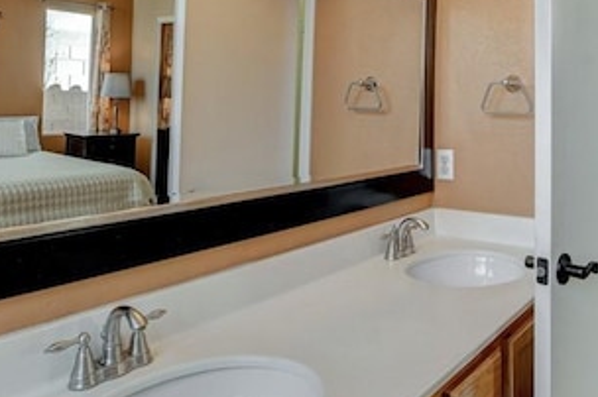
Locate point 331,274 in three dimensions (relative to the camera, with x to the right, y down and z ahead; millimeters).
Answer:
(104, 210, 1629)

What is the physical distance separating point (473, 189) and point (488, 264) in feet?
1.03

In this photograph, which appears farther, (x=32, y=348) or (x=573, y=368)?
(x=573, y=368)

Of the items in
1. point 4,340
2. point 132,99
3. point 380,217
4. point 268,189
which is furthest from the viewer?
point 380,217

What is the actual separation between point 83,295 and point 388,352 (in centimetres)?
59

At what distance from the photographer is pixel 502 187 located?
1.93 metres

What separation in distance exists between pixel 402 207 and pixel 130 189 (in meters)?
1.06

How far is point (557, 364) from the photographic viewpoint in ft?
3.86

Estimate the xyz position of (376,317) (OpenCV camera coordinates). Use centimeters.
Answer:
(19, 27, 130)

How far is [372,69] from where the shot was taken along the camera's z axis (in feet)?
5.88

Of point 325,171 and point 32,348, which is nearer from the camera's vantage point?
point 32,348

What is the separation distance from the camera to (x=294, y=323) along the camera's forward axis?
1.29 meters

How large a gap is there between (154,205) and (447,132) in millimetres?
1238

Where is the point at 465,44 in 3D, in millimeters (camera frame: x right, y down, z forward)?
(638, -591, 1953)

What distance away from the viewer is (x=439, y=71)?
203 cm

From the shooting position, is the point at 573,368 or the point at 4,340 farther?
the point at 573,368

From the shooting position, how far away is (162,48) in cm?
120

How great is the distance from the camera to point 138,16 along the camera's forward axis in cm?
117

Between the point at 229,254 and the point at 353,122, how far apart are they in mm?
627

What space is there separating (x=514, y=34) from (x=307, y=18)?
803mm

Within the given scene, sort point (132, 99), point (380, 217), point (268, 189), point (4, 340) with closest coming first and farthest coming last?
point (4, 340), point (132, 99), point (268, 189), point (380, 217)

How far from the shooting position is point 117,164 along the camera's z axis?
116 centimetres

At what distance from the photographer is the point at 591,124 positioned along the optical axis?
3.98 feet
